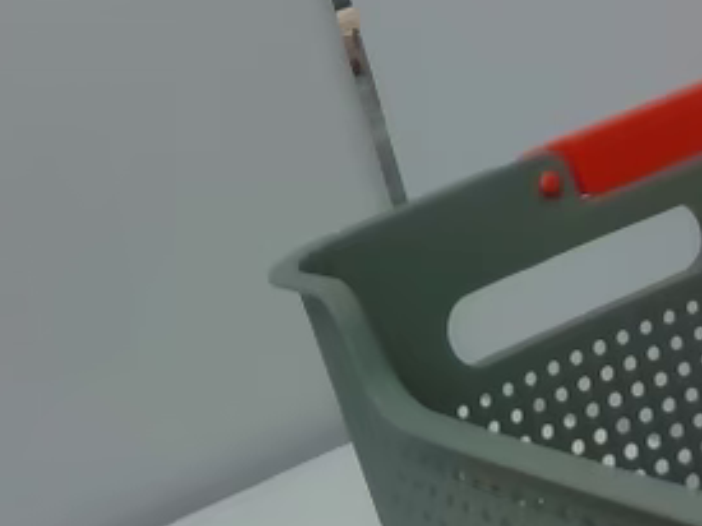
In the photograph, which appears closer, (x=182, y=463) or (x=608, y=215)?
(x=608, y=215)

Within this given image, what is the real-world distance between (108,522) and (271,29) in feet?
0.999

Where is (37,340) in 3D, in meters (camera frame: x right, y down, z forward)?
(-0.179, 0.045, 0.870)

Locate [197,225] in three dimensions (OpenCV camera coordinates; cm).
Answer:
(-8.9, -2.2, 89.9)

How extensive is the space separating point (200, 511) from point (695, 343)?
0.384 metres

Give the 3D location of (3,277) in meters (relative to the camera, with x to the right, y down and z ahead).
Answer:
(-0.195, 0.008, 0.858)

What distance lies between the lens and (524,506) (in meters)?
0.384

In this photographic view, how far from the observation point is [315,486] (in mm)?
867

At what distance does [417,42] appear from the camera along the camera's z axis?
898 millimetres

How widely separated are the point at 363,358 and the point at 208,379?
0.489 meters

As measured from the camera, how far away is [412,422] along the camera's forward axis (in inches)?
16.32

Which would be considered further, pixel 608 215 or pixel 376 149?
pixel 376 149

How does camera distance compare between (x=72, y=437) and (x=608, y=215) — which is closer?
(x=608, y=215)

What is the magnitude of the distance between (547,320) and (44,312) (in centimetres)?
28.5

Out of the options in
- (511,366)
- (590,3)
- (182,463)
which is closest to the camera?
(511,366)

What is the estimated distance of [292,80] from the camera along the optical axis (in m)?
0.912

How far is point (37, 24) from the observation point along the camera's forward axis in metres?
0.850

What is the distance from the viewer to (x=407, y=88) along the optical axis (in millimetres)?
917

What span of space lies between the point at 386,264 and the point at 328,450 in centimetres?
44.9

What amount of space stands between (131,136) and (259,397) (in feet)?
0.576

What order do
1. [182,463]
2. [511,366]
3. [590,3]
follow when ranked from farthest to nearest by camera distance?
1. [182,463]
2. [590,3]
3. [511,366]

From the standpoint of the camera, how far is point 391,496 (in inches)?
18.32

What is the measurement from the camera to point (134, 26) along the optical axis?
871 millimetres
